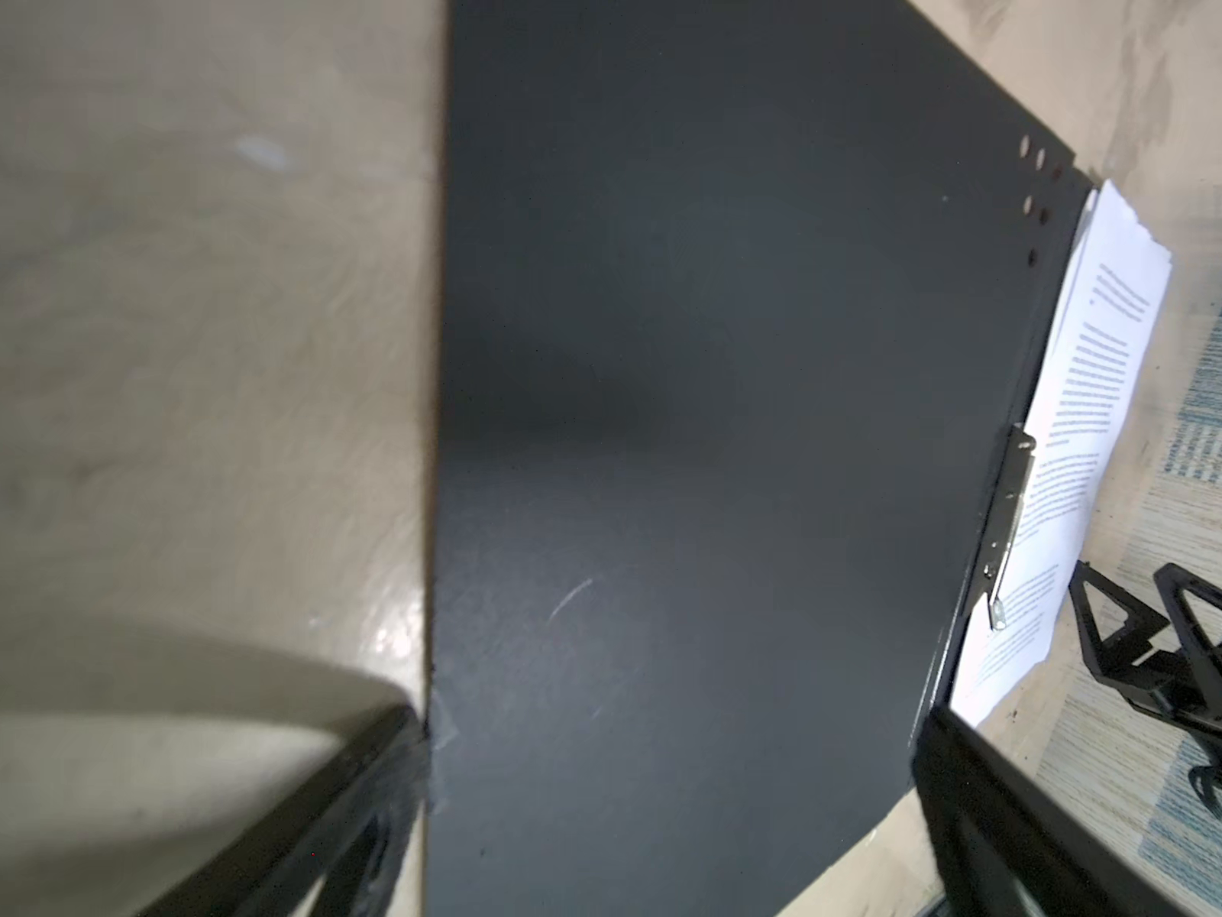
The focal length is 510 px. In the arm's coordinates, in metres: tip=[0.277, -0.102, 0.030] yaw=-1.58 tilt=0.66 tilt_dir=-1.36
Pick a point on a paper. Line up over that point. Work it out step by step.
Paper: pixel (1114, 284)
Spot straight below the gripper: (608, 668)
Gap right in the picture: about 0.312 m
Gap up in the picture: about 0.068 m
Picture right, in the arm's axes = (cos(yaw), sin(yaw)) = (cos(-1.58), sin(-1.58)) = (-0.009, -1.000)
Picture up, in the arm's axes = (-sin(yaw), cos(yaw)) = (1.000, -0.009)
Move = gap right * picture right + gap up * picture up = 0.312 * (-0.009, -1.000) + 0.068 * (1.000, -0.009) = (0.065, -0.313) m
Goal = tip + move = (0.277, -0.102) + (0.065, -0.313) = (0.342, -0.415) m
Distance to move = sqrt(0.065^2 + (-0.313)^2) = 0.320 m
Already lined up (within 0.02 m)? 0.320 >= 0.02, so no
